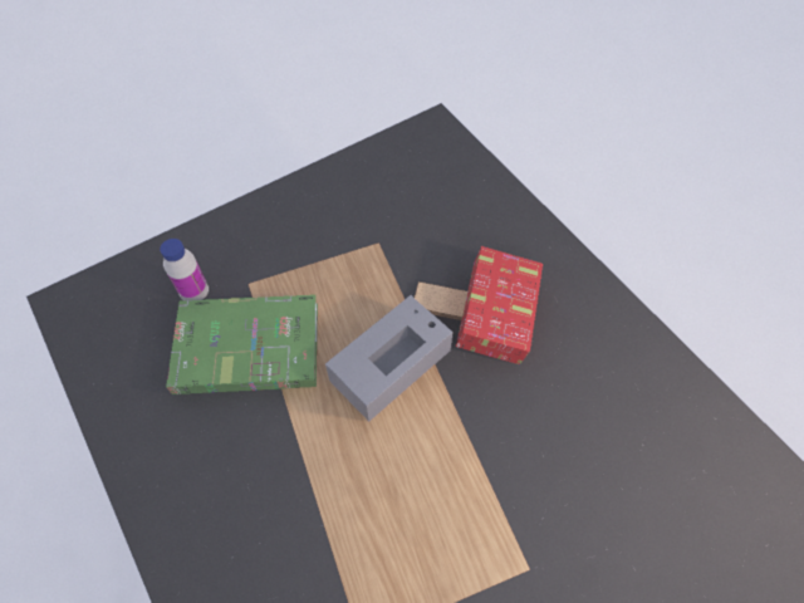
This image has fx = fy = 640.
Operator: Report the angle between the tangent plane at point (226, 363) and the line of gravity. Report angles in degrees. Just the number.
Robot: 90
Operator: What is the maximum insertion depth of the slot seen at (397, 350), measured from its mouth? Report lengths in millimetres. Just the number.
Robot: 30
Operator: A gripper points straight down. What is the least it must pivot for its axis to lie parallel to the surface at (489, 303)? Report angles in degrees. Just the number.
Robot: 81
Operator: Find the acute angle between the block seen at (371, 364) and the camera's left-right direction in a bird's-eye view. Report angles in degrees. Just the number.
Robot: 43
